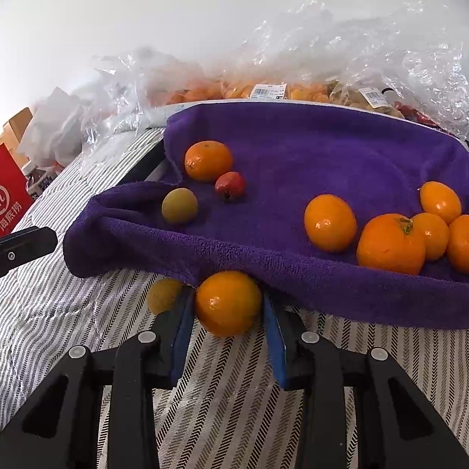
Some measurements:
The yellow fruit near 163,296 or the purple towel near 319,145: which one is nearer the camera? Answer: The closer one is the yellow fruit.
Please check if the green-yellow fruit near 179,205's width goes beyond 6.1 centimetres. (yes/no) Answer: No.
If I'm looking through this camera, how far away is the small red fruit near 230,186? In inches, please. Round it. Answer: The small red fruit near 230,186 sits about 7 inches away.
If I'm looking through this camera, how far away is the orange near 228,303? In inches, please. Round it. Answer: Maybe 4 inches.
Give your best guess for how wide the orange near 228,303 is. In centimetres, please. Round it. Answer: 3 centimetres, roughly.
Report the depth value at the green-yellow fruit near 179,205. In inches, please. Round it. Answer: The green-yellow fruit near 179,205 sits about 6 inches away.
